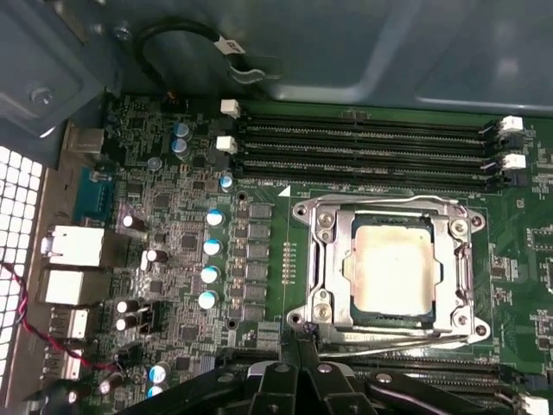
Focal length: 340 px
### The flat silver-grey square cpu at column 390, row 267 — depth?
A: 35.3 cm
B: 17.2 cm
B: 17.2 cm

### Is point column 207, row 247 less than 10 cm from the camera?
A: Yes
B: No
B: No

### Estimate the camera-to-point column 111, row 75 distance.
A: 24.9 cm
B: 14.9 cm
B: 14.9 cm

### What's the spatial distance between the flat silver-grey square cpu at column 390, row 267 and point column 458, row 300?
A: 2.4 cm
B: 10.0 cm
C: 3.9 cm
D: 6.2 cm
C: 3.9 cm

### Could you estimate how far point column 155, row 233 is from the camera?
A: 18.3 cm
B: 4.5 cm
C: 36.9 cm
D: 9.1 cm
A: 18.3 cm

